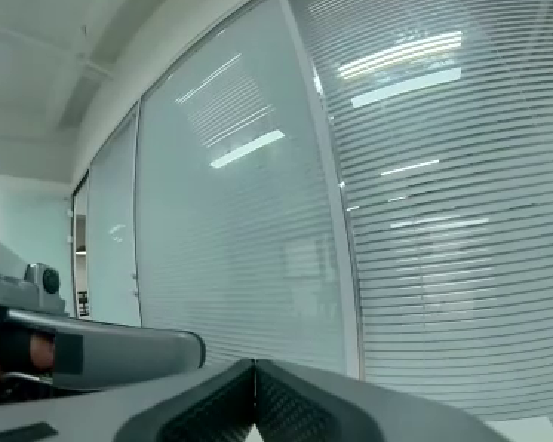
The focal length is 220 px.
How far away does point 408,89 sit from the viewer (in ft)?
1.560

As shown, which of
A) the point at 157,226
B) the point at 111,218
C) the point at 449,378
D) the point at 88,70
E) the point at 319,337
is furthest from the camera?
the point at 88,70

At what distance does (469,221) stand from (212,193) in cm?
74.5

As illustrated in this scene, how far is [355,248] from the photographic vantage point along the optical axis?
1.683 ft

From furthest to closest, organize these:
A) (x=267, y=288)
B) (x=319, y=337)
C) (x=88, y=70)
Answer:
(x=88, y=70) > (x=267, y=288) > (x=319, y=337)

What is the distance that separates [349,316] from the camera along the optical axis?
1.592 ft

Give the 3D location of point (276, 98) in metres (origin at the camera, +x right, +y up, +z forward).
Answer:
(0.003, 0.393, 0.680)

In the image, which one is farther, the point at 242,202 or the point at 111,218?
the point at 111,218

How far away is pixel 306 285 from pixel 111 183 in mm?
1512

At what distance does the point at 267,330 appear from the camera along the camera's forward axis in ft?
2.006

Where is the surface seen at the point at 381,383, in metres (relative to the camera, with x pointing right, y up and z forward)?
(0.256, -0.376, 0.425)

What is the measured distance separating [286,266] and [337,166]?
292 mm

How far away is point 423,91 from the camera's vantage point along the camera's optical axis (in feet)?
1.495

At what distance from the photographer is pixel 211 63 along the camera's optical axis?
89.6cm

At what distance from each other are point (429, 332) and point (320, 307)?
0.260 meters

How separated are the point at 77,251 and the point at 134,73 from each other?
2.017 meters

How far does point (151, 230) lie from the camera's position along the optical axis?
38.66 inches

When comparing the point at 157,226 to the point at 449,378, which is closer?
the point at 449,378

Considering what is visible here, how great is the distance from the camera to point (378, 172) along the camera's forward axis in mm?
502

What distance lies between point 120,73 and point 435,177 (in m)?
2.444

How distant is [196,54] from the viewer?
0.981 m

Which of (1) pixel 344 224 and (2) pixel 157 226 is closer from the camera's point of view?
(1) pixel 344 224

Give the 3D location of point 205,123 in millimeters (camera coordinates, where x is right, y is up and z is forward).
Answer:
(-283, 399, 854)
